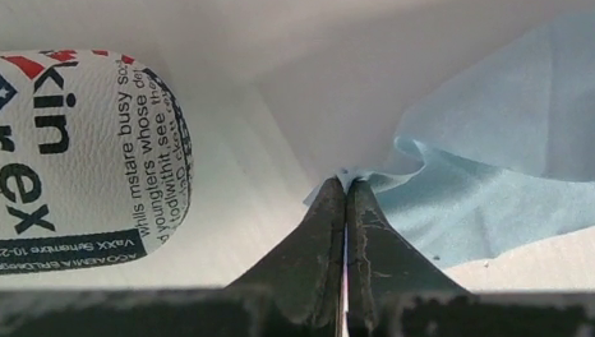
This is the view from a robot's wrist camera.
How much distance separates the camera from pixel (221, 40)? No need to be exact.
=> The camera is 16 cm from pixel (221, 40).
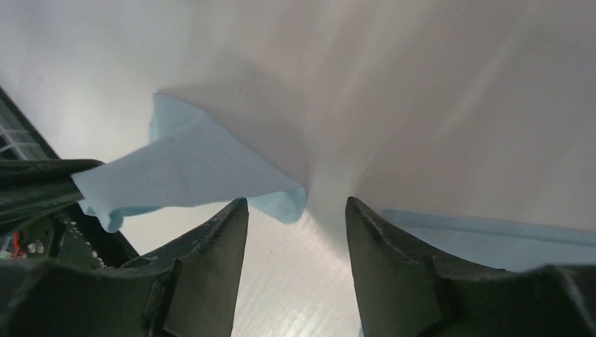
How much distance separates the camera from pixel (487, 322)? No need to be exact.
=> The camera is 4 cm from pixel (487, 322).
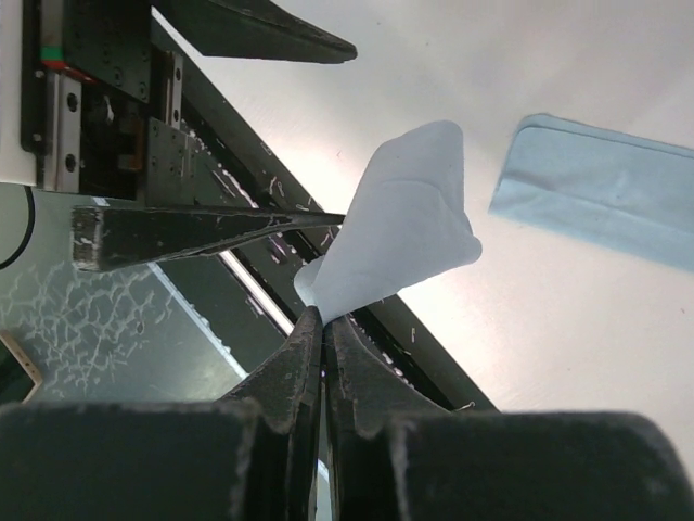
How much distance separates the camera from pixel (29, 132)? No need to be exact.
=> The camera is 14 cm from pixel (29, 132).
